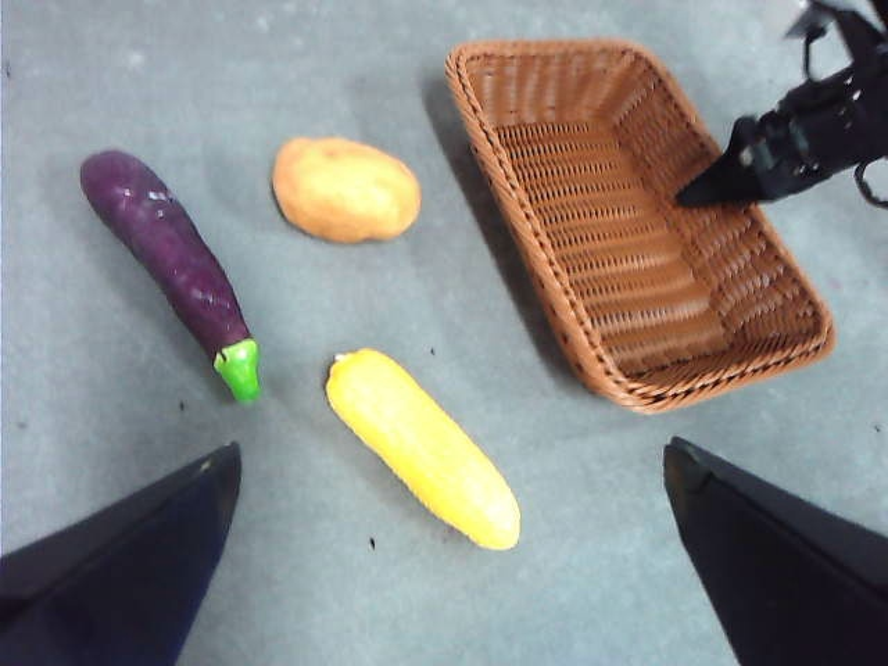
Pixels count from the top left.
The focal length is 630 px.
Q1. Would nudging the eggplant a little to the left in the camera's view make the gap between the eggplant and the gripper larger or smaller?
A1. Larger.

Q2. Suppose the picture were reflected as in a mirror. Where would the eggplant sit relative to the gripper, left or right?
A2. Right.

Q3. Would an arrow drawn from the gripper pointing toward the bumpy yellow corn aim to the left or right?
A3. Left.

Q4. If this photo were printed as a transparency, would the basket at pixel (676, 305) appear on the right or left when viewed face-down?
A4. Left.

